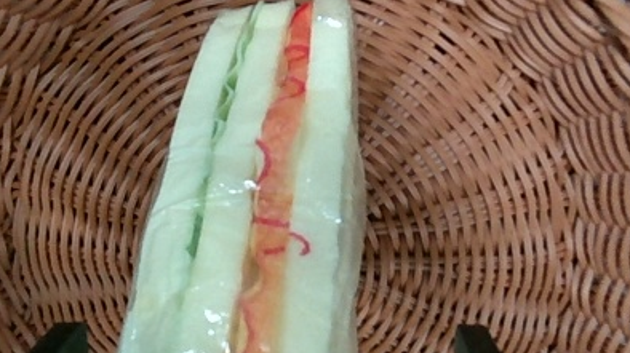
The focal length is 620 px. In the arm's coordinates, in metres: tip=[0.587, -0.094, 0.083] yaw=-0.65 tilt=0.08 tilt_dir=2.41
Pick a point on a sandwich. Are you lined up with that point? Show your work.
Sandwich: at (253, 270)
Where the gripper would land: (276, 332)
Gap right in the picture ≈ -0.003 m
Gap up in the picture ≈ 0.023 m
Picture right, in the arm's axes = (cos(yaw), sin(yaw)) = (cos(-0.65), sin(-0.65)) = (0.796, -0.605)
Picture up, in the arm's axes = (-sin(yaw), cos(yaw)) = (0.605, 0.796)
Move = gap right × picture right + gap up × picture up = -0.003 × (0.796, -0.605) + 0.023 × (0.605, 0.796) = (0.012, 0.020) m
Target = tip + move = (0.587, -0.094) + (0.012, 0.020) = (0.599, -0.074) m
Distance to move = √(0.012² + 0.020²) = 0.023 m
Lined up (within 0.02 m)? 0.023 ≥ 0.02, so no
